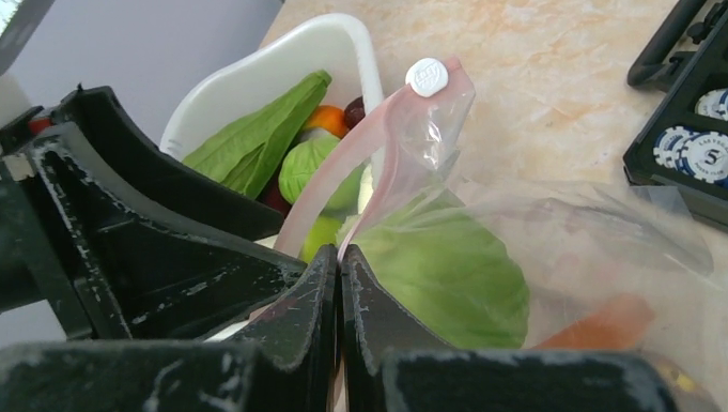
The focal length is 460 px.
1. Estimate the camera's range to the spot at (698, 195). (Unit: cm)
It's roughly 34.6 centimeters from the lens.
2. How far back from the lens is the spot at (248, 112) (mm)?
Roughly 595 millimeters.
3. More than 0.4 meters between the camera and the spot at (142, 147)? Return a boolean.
false
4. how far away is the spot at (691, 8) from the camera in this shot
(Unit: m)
0.445 meters.
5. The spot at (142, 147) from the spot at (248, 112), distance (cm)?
38.5 centimeters
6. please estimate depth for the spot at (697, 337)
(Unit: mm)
341 millimeters.
